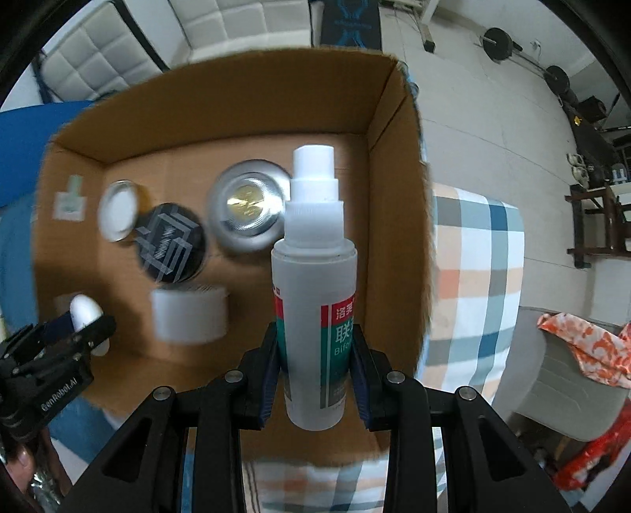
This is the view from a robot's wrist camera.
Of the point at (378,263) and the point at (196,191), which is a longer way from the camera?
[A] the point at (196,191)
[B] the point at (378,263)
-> A
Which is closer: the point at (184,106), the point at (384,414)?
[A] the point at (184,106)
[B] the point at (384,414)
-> B
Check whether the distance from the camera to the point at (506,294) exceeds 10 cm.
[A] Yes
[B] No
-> A
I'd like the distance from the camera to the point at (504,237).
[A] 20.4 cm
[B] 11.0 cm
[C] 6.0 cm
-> A
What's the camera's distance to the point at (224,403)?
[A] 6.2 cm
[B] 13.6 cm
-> A
